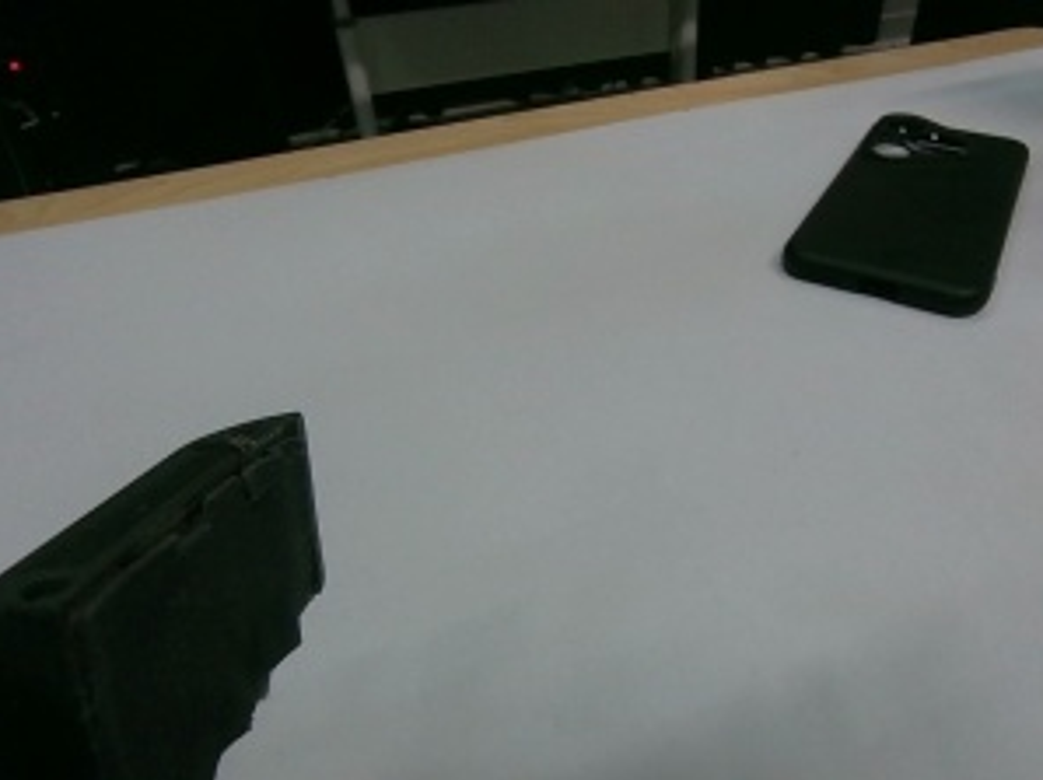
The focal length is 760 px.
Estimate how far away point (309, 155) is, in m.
0.445
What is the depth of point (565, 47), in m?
1.687
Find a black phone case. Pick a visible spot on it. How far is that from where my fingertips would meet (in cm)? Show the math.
Where the fingertips would meet: pixel (684, 471), depth: about 11.4 cm
Black phone case: pixel (901, 236), depth: about 30.1 cm
Forward = object depth - fingertip depth = 30.1 - 11.4 = 18.7 cm
Right of the fingertips: about 10.2 cm
Down from the fingertips: about -8.1 cm
Distance = sqrt(forward^2 + right^2 + down^2) = sqrt(18.7^2 + 10.2^2 + (-8.1)^2) = 22.8 cm
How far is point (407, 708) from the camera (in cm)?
16.5
